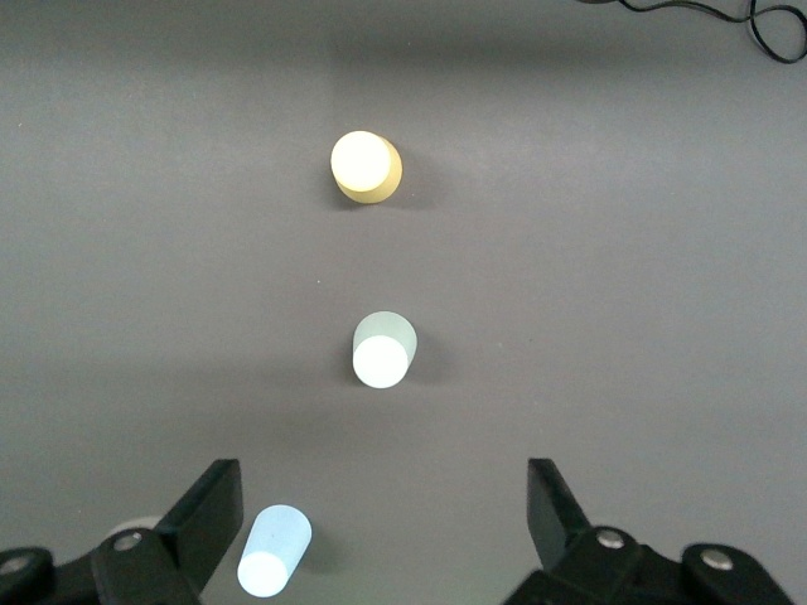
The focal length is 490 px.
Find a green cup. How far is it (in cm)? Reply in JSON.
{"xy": [382, 348], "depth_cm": 50.4}
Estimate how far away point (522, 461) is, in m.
0.606
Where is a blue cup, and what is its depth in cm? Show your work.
Location: (274, 550)
Edges: (247, 538), (298, 564)
Size in pixels = sqrt((298 - 247)**2 + (564 - 538)**2) = 57 px
Real size ~ 6.7 cm
Distance = focal length * real size / size in pixels = 490 * 6.7 / 57 = 57.6 cm
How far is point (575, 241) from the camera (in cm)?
56.0
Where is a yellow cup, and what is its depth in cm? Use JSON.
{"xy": [365, 167], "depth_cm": 46.2}
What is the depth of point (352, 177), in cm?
46.5
